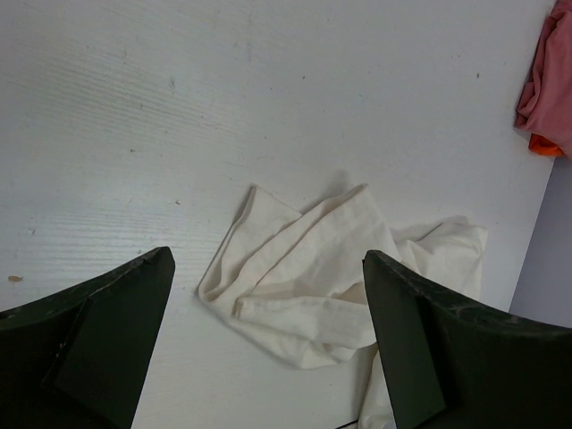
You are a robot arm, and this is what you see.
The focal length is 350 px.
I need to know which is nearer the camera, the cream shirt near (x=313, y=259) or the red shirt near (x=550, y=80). The cream shirt.
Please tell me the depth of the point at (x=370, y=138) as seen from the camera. 0.357m.
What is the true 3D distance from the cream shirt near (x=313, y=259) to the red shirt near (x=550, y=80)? 0.490m.
